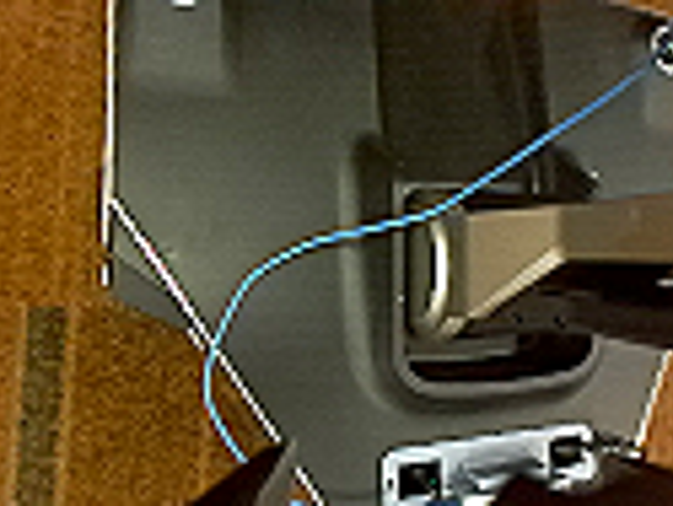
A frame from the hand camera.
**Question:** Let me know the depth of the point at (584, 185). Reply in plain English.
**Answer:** Judging by eye, the point at (584, 185) is 50.6 cm from the camera.

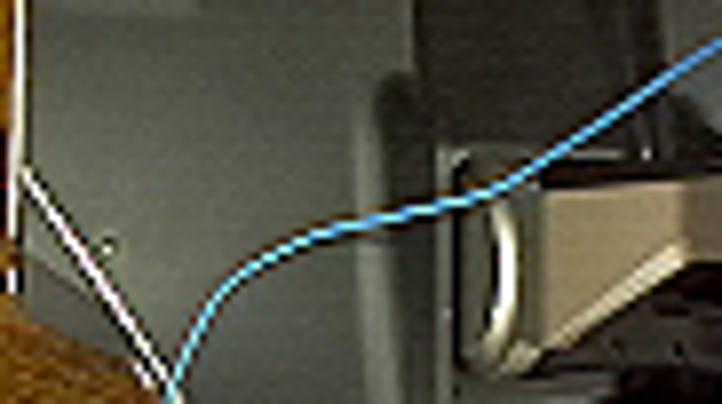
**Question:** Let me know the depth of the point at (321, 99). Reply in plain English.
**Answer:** Judging by eye, the point at (321, 99) is 42.4 cm from the camera.

